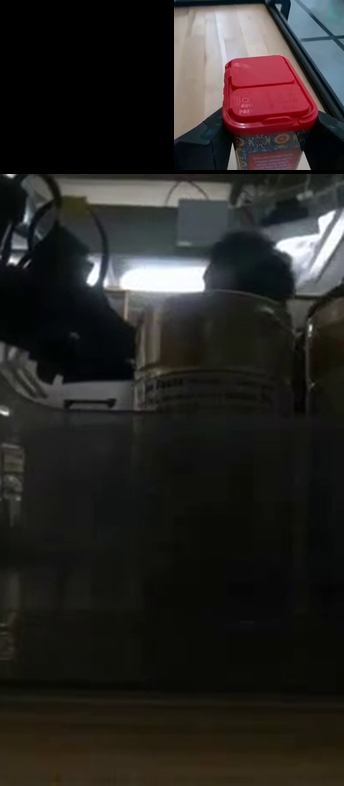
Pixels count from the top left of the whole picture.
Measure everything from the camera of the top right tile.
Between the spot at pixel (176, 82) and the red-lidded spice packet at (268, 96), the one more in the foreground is the red-lidded spice packet at (268, 96).
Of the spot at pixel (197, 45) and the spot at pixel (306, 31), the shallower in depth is the spot at pixel (197, 45).
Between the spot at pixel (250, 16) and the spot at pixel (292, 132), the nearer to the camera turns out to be the spot at pixel (292, 132).
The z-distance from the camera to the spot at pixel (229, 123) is 7 cm.
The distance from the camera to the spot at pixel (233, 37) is 38 cm.
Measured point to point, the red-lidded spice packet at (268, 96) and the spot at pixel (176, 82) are 25 cm apart.
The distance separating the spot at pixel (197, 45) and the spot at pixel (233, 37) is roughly 9 cm.
